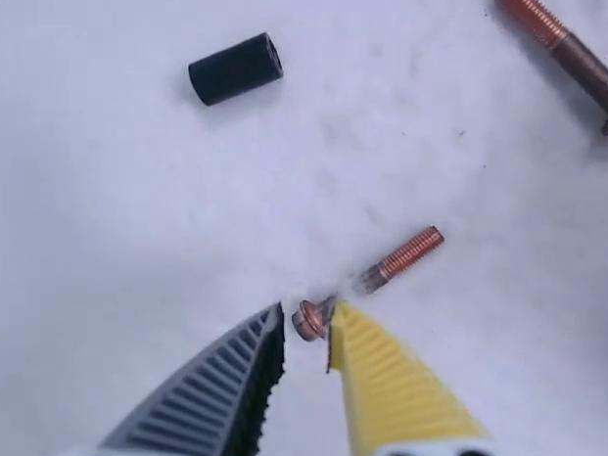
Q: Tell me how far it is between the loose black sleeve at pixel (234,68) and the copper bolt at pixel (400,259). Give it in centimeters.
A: 9.7 cm
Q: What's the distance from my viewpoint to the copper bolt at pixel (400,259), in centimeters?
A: 17.9 cm
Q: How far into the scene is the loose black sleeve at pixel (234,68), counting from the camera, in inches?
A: 6.3 in
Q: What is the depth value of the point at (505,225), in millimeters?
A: 178 mm
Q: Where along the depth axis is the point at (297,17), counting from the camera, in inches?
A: 6.6 in
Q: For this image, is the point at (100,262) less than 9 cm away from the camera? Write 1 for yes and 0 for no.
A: 0
